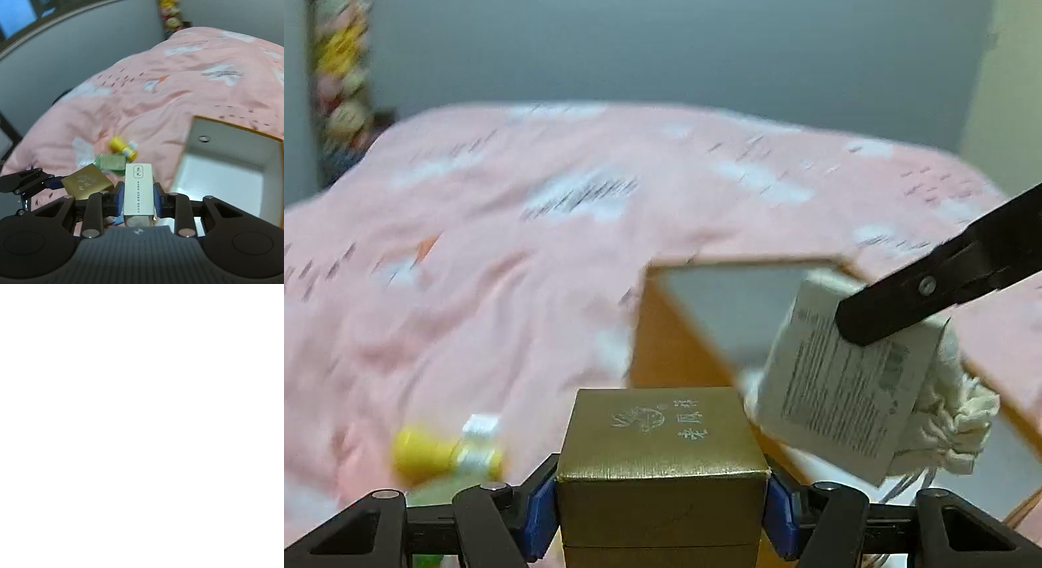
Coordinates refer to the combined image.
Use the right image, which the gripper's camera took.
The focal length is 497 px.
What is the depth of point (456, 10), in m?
1.516
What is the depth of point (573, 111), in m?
1.156
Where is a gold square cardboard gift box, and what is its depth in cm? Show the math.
Position in the image: (658, 480)
Edge pixels: (557, 487), (766, 487)
Size in pixels = 766 - 557 = 209 px
Actual size: about 5.3 cm
Depth = focal length * actual size / size in pixels = 497 * 5.3 / 209 = 12.6 cm
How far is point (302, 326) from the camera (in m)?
0.329
